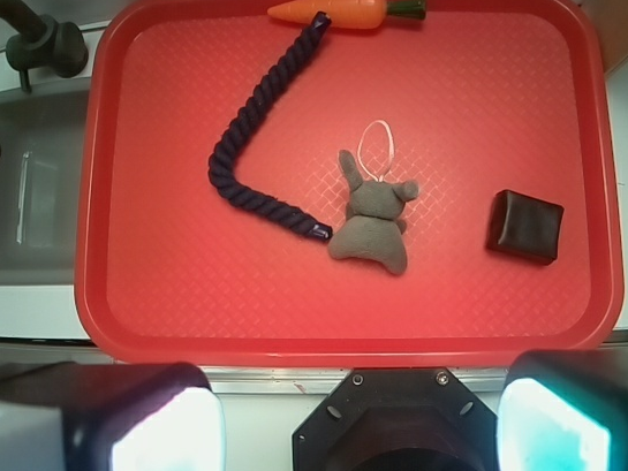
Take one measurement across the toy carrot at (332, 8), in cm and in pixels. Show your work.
Actual size ≈ 12.8 cm
Edge pixels: (270, 8), (424, 8)
Size in the image = 424 - 270 = 154 px
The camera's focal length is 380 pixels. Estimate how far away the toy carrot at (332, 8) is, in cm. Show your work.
Depth = focal length · actual size / size in the image = 380 · 12.8 / 154 = 31.6 cm
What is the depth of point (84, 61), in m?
0.319
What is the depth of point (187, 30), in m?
0.318
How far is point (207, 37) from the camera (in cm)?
31.7
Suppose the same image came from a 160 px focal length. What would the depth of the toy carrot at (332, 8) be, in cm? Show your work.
Depth = focal length · actual size / size in the image = 160 · 12.8 / 154 = 13.3 cm
